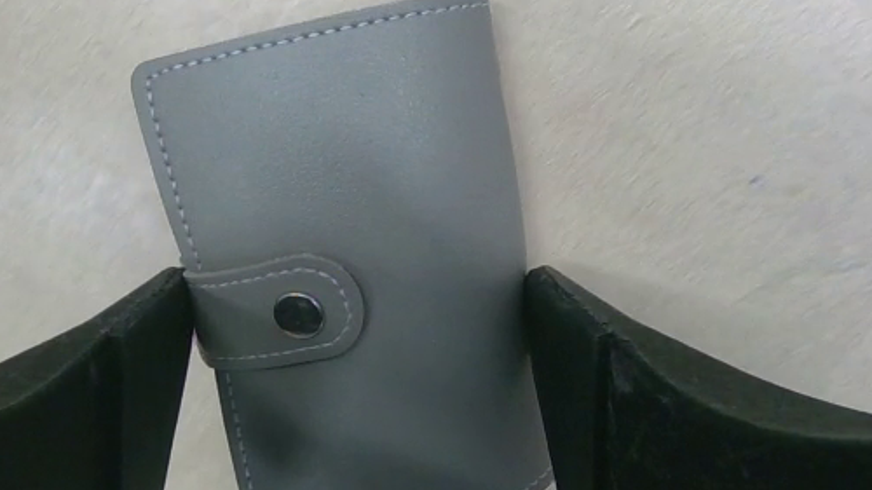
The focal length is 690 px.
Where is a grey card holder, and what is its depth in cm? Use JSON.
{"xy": [332, 156], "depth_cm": 13.0}
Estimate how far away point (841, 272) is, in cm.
15.0
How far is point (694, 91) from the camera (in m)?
0.15
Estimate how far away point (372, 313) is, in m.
0.14
